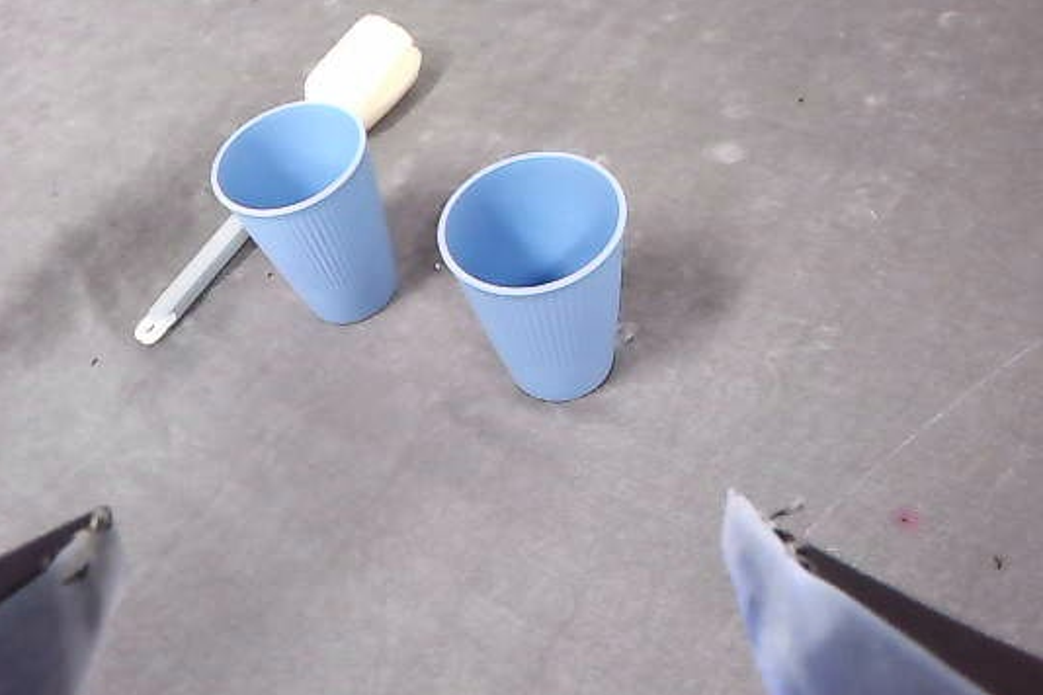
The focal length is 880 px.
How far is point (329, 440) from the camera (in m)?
0.477
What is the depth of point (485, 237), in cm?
42.1
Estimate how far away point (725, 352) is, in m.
0.446
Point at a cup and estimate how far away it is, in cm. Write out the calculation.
Location: (532, 231)
Edge pixels: (517, 383), (540, 152)
Apparent size = sqrt((540 - 517)^2 + (383 - 152)^2) = 232 px
Real size: about 11.5 cm
Depth = focal length * real size / apparent size = 880 * 11.5 / 232 = 43.6 cm
